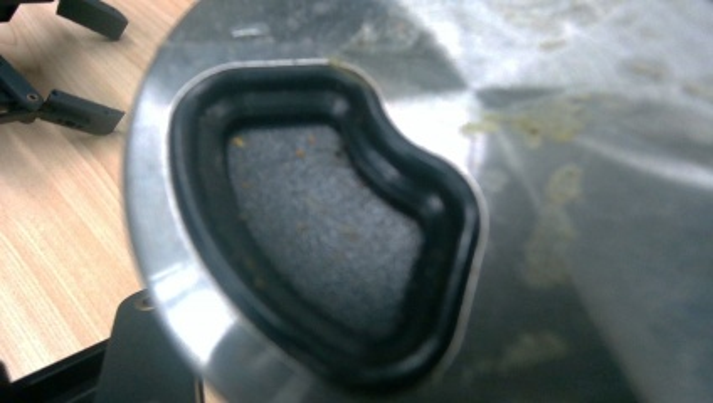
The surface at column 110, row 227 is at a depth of 0.23m.
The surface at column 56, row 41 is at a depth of 0.29m.
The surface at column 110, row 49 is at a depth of 0.29m.
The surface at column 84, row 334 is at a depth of 0.20m.
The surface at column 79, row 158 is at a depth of 0.25m.
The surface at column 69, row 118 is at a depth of 0.22m.
